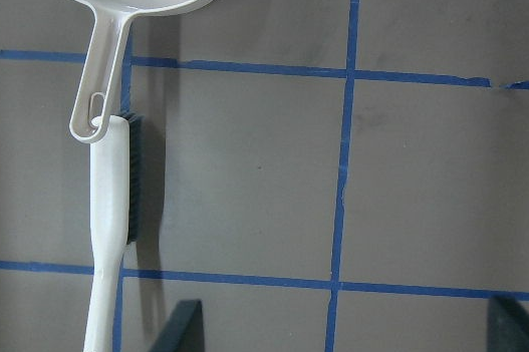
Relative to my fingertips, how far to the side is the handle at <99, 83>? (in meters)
0.207 m left
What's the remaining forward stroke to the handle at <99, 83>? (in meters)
approx. 0.281 m
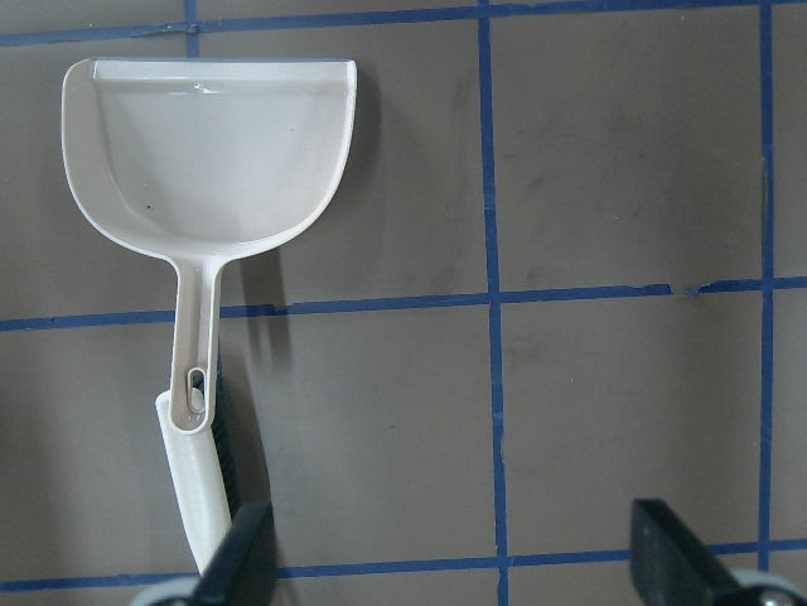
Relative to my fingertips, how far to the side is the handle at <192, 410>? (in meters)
0.170 m left
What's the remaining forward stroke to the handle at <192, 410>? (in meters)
approx. 0.266 m
